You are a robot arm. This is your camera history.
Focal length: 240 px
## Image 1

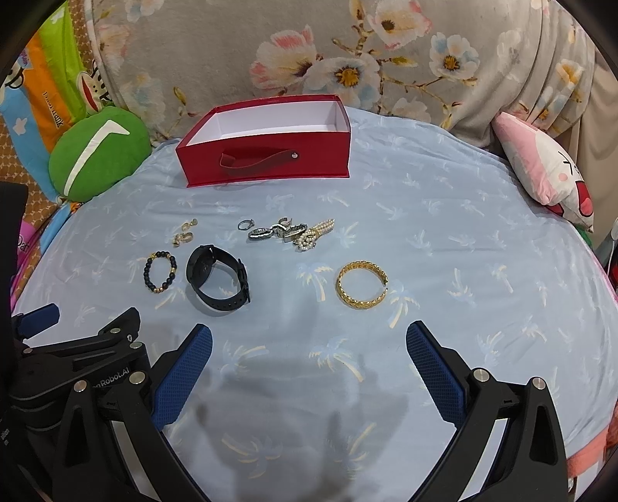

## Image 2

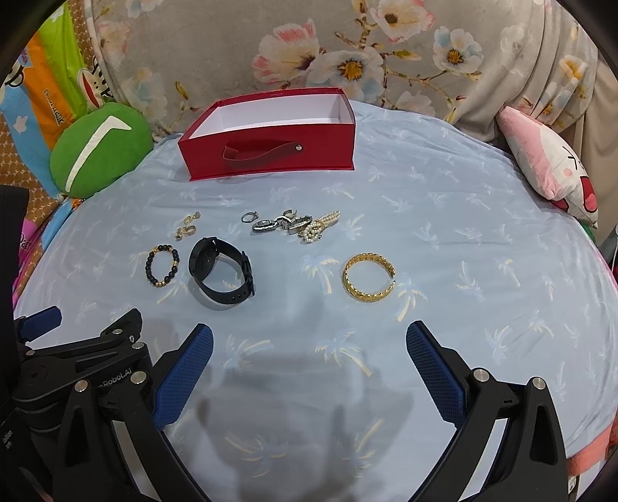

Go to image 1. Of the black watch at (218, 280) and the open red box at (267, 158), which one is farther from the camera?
open red box
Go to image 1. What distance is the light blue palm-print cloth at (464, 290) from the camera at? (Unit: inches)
9.8
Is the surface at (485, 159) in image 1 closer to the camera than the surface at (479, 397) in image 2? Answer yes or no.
no
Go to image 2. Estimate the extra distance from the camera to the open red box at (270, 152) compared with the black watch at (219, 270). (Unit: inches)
3.9
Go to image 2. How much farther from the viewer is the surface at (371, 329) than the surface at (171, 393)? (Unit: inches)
5.9
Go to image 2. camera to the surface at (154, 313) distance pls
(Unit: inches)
8.9
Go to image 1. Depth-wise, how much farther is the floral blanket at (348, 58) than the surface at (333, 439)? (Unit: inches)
11.7
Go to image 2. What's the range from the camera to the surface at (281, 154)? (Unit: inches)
15.0
